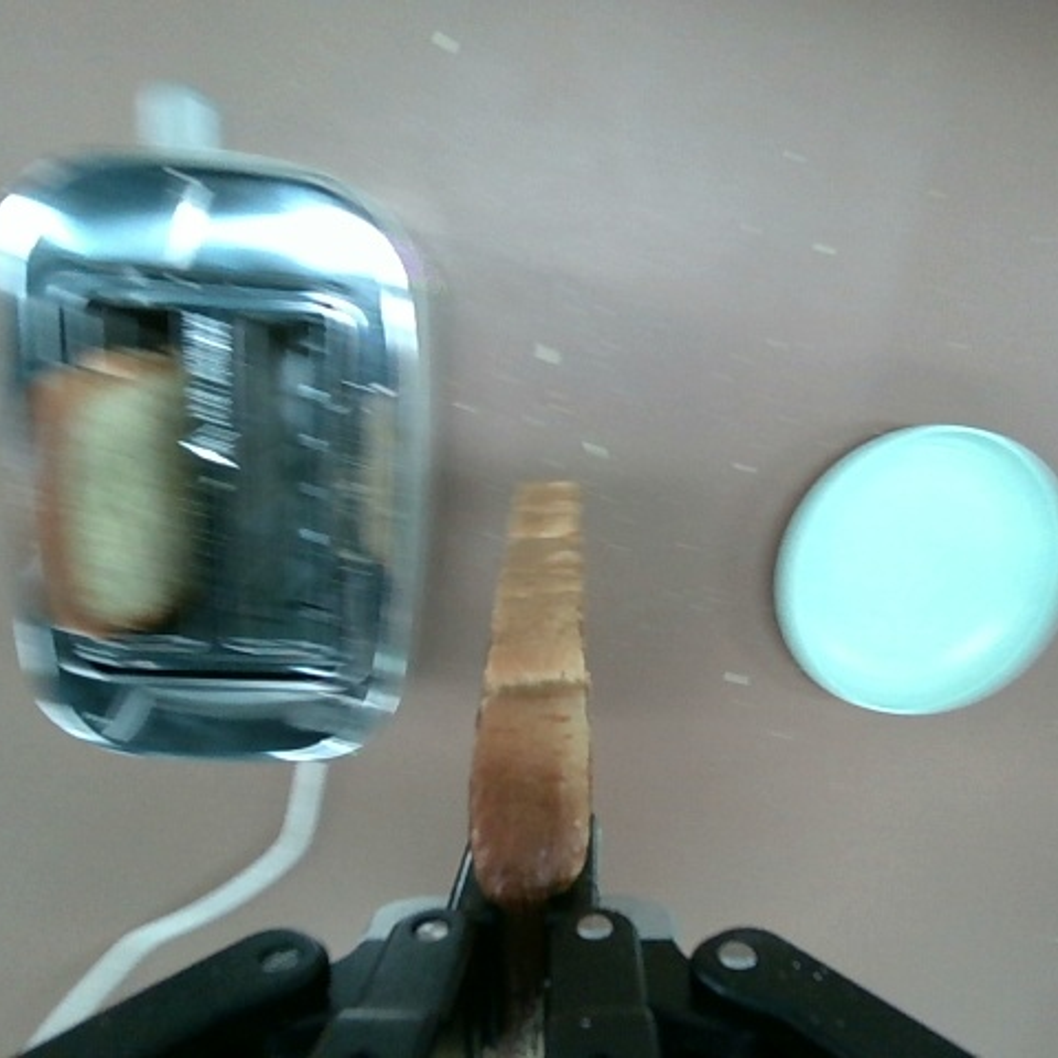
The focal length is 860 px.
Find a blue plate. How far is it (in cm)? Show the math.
Pixel: (929, 552)
Endpoints: (926, 426), (926, 713)
Size in pixels = 713 - 426 = 287 px
True size ≈ 20.0 cm
Depth = focal length * true size / size in pixels = 860 * 20.0 / 287 = 59.9 cm
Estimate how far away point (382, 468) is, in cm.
34.4
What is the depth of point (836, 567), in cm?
56.8
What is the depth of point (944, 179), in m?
0.516
